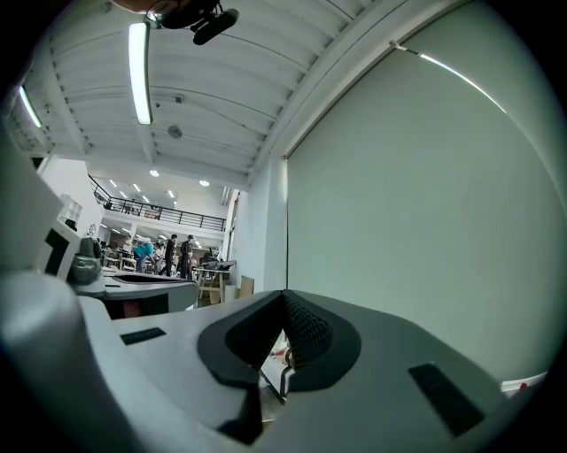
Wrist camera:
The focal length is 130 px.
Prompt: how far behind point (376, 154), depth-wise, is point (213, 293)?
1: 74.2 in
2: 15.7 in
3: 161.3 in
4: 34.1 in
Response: 1

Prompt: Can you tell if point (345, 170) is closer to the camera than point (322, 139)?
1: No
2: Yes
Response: 2

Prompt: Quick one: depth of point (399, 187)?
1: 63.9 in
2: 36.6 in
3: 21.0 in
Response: 3

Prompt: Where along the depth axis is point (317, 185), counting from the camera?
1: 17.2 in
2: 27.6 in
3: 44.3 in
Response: 3

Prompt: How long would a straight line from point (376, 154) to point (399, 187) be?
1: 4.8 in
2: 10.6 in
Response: 2

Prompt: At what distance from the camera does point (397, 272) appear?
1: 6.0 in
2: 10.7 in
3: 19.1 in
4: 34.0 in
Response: 3

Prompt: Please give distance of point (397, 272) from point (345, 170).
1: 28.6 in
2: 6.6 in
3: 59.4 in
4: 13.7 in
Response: 1

